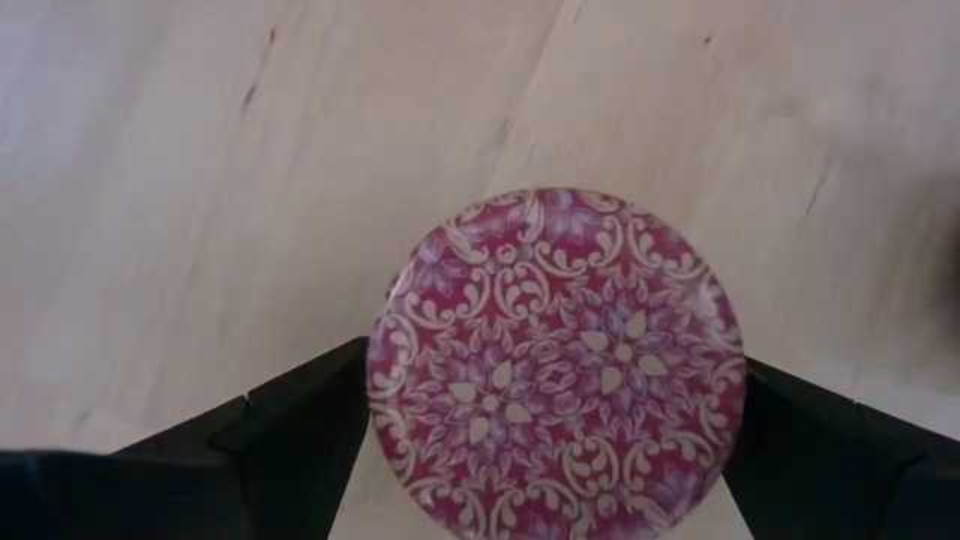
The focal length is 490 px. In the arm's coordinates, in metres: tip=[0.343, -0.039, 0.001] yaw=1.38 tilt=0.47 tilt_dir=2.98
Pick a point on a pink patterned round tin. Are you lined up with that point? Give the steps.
Pink patterned round tin: at (558, 348)
Going straight down, the gripper lands at: (529, 360)
Offset right in the image ≈ 0.001 m
Offset up in the image ≈ 0.003 m
Image right, in the arm's axes = (cos(yaw), sin(yaw)) = (cos(1.38), sin(1.38)) = (0.190, 0.982)
Image up, in the arm's axes = (-sin(yaw), cos(yaw)) = (-0.982, 0.190)
Move = offset right * image right + offset up * image up = 0.001 * (0.190, 0.982) + 0.003 * (-0.982, 0.190) = (-0.003, 0.002) m
Target = tip + move = (0.343, -0.039) + (-0.003, 0.002) = (0.340, -0.037) m
Length of the move = sqrt((-0.003)^2 + 0.002^2) = 0.004 m
Lined up (within 0.02 m)? 0.004 < 0.02, so yes
